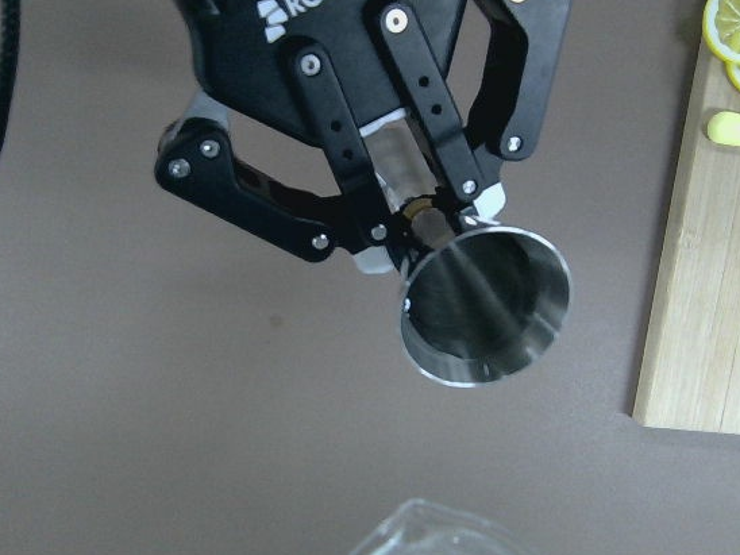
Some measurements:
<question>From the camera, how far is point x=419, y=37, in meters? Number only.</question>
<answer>0.17</answer>
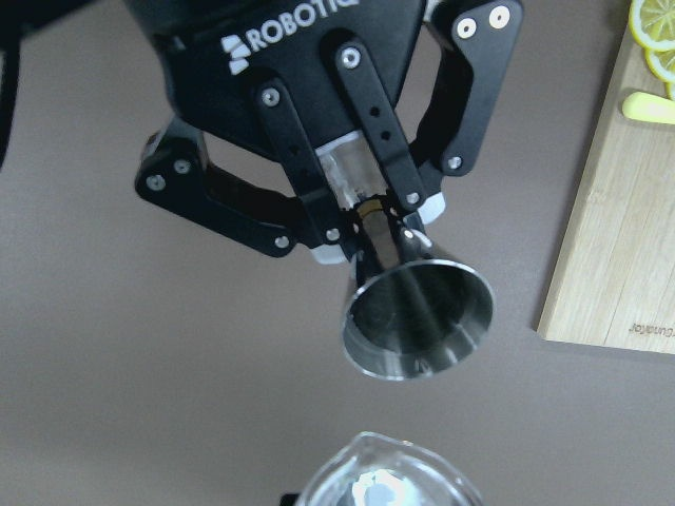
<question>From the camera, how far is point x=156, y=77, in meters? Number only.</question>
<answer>0.38</answer>
